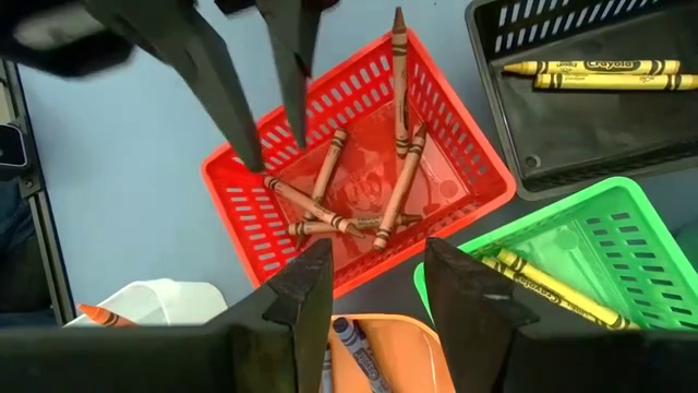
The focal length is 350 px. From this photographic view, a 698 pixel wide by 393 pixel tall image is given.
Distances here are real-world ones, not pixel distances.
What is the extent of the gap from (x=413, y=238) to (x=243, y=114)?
123 millimetres

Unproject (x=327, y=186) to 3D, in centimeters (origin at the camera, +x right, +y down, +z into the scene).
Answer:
(-1.3, -0.6, 25.2)

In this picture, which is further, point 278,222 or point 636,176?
point 278,222

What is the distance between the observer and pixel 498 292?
69mm

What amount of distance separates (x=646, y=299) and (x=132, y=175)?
1.224 feet

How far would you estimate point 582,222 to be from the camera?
0.682 feet

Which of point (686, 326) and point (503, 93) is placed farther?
point (503, 93)

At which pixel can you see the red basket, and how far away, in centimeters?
[469,153], 19.9 centimeters

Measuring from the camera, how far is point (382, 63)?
0.21 metres

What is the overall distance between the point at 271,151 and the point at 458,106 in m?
0.12

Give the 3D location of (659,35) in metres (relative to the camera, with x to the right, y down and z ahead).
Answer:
(0.188, -0.095, 0.210)

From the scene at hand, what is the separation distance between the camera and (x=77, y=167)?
0.33 meters

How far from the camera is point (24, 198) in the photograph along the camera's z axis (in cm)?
33.1

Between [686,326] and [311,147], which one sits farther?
[311,147]

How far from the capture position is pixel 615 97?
8.38 inches

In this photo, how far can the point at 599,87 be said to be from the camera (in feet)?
0.69

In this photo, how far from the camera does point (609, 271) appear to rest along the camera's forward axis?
204mm

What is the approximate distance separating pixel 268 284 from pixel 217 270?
0.738 ft
